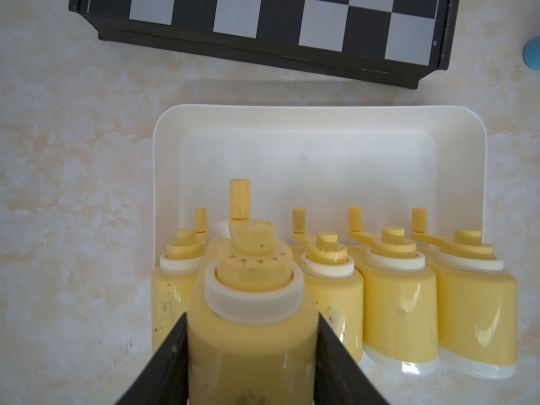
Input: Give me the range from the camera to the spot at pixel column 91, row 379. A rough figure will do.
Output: 22 cm
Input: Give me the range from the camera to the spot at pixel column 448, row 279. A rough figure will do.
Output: 16 cm
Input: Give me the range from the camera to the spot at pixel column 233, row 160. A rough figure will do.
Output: 22 cm
